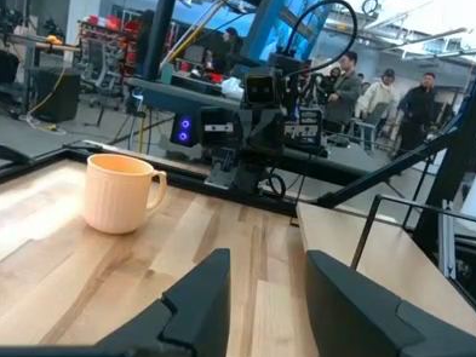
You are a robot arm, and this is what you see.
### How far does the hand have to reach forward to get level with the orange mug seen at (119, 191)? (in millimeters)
Approx. 297 millimeters

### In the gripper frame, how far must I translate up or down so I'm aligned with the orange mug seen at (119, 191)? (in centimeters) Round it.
Down by 8 centimeters

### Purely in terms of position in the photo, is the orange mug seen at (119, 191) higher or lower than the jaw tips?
Higher

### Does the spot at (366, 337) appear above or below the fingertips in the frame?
Below

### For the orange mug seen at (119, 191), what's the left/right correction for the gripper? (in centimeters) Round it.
Left by 13 centimeters

